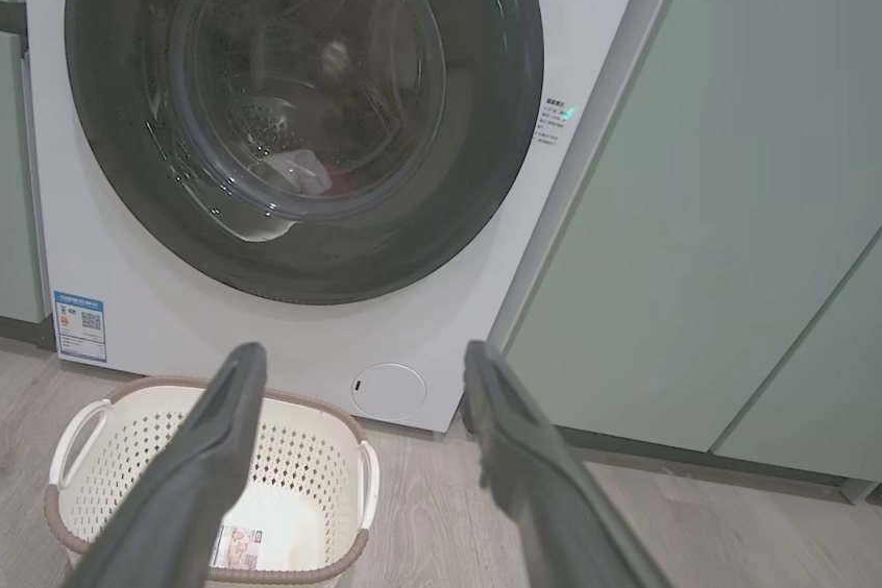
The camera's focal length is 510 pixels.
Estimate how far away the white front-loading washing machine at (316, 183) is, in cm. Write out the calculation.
Physical size ≈ 61.4 cm
Opposite edges: (39, 183), (552, 183)
Size in the image = 552 - 39 = 513 px
Distance = focal length * physical size / size in the image = 510 * 61.4 / 513 = 61.0 cm
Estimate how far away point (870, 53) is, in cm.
53.0
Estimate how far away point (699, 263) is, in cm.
66.3
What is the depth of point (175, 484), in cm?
7.3
